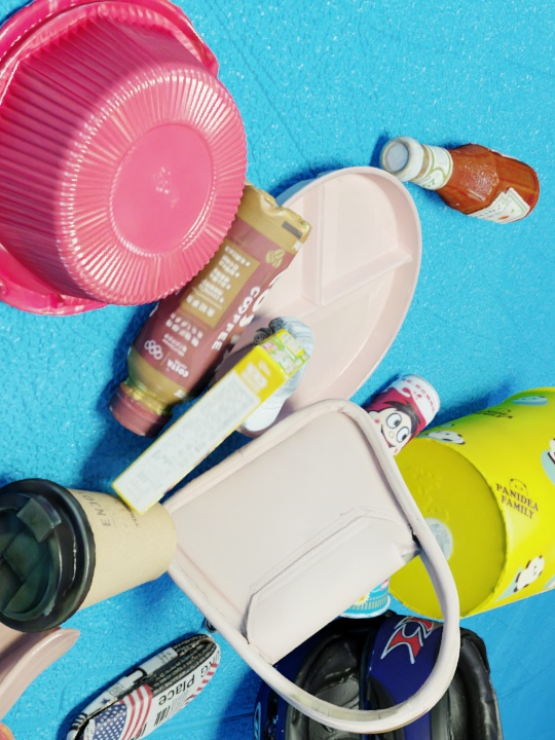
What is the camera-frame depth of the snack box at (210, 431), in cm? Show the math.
Edge pixels: (124, 502), (297, 338)
Physical span parallel to the image plane ≈ 16.1 cm
Span in the image = √((297 - 124)² + (502 - 338)²) = 238 px
Focal length ≈ 940 px
Depth = focal length · physical span / span in the image = 940 · 16.1 / 238 = 63.6 cm
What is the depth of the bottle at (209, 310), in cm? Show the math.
Edge pixels: (281, 206), (123, 424)
Physical span parallel to the image plane ≈ 17.5 cm
Span in the image = √((281 - 123)² + (424 - 206)²) = 269 px
Depth = focal length · physical span / span in the image = 940 · 17.5 / 269 = 61.2 cm
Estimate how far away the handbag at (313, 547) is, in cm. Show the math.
Edge pixels: (237, 449), (419, 717)
Physical span parallel to the image plane ≈ 24.2 cm
Span in the image = √((419 - 237)² + (717 - 449)²) = 324 px
Depth = focal length · physical span / span in the image = 940 · 24.2 / 324 = 70.2 cm
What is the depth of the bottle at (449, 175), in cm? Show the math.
Edge pixels: (384, 145), (535, 206)
Physical span parallel to the image plane ≈ 13.8 cm
Span in the image = √((535 - 384)² + (206 - 145)²) = 163 px
Depth = focal length · physical span / span in the image = 940 · 13.8 / 163 = 79.6 cm
